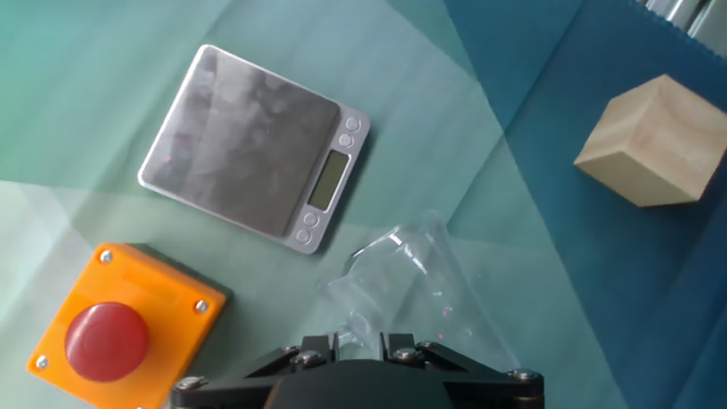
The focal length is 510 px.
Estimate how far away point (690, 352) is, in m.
0.371
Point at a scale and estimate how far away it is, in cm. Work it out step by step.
Pixel: (253, 155)
Edge pixels: (169, 112), (342, 189)
Size in the image = √((342 - 169)² + (189 - 112)²) = 189 px
Actual size ≈ 12.3 cm
Depth = focal length · actual size / size in the image = 510 · 12.3 / 189 = 33.2 cm
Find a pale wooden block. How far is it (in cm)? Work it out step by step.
Pixel: (652, 152)
Edge pixels: (624, 197), (691, 92)
Size in the image = √((691 - 624)² + (197 - 92)²) = 125 px
Actual size ≈ 8.2 cm
Depth = focal length · actual size / size in the image = 510 · 8.2 / 125 = 33.5 cm
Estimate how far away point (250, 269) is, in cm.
34.5
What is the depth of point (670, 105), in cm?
32.2
